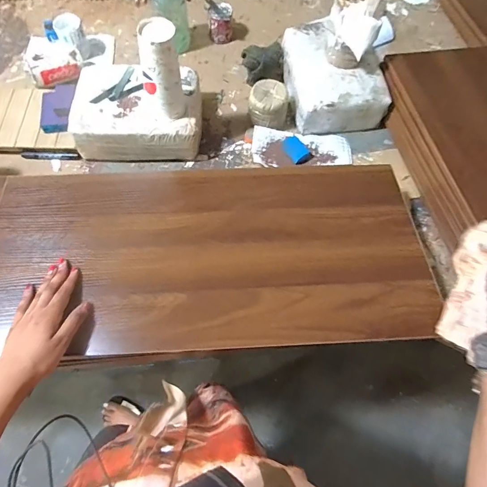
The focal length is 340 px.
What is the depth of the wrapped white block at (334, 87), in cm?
82.9
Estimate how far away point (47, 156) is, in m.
0.757
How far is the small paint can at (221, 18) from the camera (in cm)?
91.5
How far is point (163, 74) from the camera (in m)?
0.597
